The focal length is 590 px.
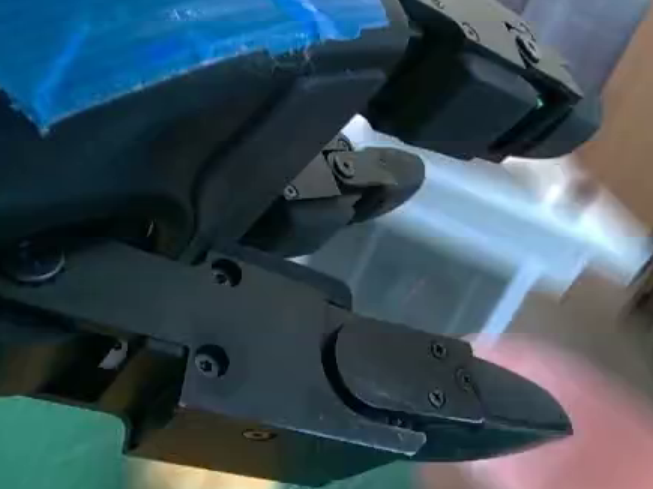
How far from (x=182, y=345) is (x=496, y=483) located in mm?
235

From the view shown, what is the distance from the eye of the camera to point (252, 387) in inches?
2.95

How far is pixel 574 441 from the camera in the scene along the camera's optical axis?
404mm

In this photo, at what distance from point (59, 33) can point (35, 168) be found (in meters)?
0.01

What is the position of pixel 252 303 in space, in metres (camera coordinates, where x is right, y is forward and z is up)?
(-0.010, 0.080, -0.008)

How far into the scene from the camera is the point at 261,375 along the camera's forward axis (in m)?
0.08

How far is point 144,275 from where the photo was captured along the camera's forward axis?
0.07 meters

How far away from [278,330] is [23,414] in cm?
29.6

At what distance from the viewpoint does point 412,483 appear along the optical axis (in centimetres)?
38.7

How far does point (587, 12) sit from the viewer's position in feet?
4.21

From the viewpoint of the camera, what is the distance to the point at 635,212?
3268mm

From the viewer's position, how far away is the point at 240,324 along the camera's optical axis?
0.08 metres

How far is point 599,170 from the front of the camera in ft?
11.59

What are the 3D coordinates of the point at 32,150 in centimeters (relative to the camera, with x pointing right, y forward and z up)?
(-2.7, 5.6, 0.8)

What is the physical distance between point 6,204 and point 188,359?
2.6cm

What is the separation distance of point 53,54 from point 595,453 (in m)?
0.44

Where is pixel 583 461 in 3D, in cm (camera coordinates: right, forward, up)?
(18.3, 39.8, -15.5)

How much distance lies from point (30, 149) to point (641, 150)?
12.345ft
